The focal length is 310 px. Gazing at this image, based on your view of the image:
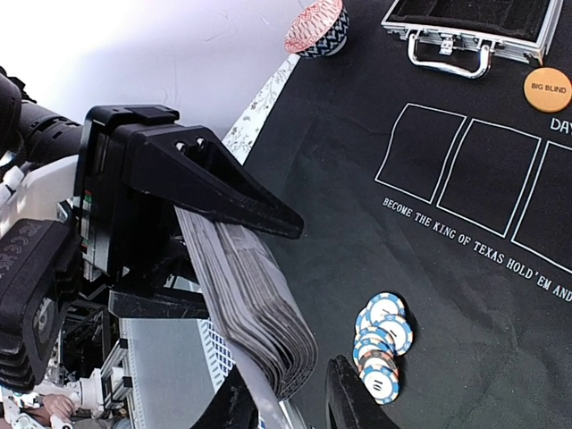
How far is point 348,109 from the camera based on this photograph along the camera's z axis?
0.365 m

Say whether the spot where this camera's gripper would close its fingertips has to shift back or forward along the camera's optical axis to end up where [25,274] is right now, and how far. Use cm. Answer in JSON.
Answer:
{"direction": "back", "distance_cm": 3.4}

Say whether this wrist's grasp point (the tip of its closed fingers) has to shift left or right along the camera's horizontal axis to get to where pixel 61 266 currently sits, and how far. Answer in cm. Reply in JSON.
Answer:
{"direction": "left", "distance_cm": 7.0}

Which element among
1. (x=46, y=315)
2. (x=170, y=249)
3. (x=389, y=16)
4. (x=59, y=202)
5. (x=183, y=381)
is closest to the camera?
(x=46, y=315)

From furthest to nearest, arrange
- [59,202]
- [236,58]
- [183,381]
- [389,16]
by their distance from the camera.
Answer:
[236,58]
[183,381]
[389,16]
[59,202]

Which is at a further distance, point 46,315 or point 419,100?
point 419,100

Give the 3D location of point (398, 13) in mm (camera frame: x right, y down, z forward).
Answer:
(140, -251, 310)

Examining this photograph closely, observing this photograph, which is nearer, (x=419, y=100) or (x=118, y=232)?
(x=118, y=232)

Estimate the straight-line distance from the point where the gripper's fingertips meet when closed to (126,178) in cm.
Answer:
9.4

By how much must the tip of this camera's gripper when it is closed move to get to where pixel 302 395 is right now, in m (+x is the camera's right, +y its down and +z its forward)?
(0.015, 0.143, 0.193)

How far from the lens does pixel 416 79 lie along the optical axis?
0.301m

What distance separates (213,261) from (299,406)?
0.270 m

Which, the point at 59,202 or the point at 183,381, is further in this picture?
the point at 183,381

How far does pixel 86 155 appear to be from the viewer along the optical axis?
0.352ft

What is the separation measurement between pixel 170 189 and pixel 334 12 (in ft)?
1.256

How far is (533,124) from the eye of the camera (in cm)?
19.7

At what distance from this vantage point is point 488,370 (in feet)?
0.577

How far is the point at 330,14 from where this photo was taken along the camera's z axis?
369mm

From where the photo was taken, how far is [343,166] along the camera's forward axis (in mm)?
345

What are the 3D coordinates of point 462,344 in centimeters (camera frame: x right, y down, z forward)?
(13.8, 10.4, 19.8)

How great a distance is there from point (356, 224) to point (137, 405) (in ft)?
2.249

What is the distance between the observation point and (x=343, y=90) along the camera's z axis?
381mm

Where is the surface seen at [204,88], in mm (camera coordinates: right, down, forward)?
(-170, -255, 572)

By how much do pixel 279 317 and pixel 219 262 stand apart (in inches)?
1.14

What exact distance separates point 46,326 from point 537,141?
0.327 metres

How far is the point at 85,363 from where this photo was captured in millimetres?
2414
